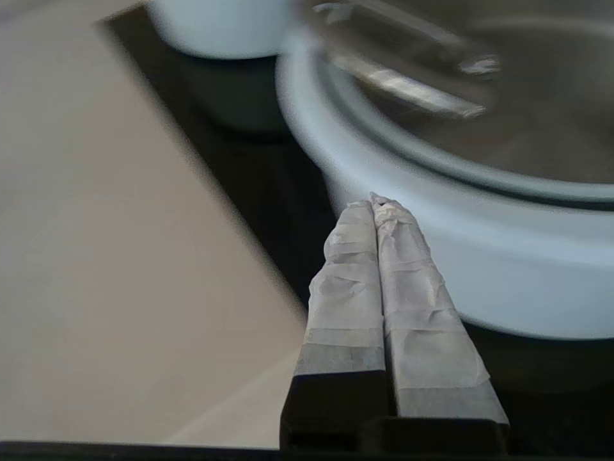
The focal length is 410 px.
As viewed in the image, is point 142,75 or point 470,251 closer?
point 470,251

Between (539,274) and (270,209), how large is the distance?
0.220 metres

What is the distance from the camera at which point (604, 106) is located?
0.315 metres

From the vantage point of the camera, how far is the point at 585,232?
151 mm

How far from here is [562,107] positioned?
0.328 m

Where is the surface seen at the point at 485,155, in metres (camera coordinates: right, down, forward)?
(0.144, -0.060, 0.319)

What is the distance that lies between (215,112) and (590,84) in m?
0.356

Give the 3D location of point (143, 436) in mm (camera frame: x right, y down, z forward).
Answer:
(-102, 129, 265)

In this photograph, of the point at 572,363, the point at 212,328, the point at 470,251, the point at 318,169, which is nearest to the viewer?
the point at 470,251

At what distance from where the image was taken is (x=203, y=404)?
269mm

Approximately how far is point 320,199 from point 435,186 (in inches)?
6.65

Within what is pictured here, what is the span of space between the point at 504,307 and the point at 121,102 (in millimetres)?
471

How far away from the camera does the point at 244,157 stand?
39.3cm

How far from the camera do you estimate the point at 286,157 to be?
0.379 metres

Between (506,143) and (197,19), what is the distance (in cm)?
35.5

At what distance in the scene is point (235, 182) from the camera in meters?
0.378

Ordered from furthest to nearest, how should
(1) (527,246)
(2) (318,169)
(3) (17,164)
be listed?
(3) (17,164)
(2) (318,169)
(1) (527,246)

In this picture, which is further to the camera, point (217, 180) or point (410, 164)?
point (217, 180)

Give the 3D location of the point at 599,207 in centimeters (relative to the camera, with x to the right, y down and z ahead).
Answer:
(12.1, -1.0, 15.9)

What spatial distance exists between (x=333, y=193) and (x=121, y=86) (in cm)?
34.3

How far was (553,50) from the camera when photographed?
0.345 meters

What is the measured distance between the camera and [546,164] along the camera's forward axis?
0.995 feet

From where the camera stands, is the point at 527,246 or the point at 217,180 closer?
the point at 527,246
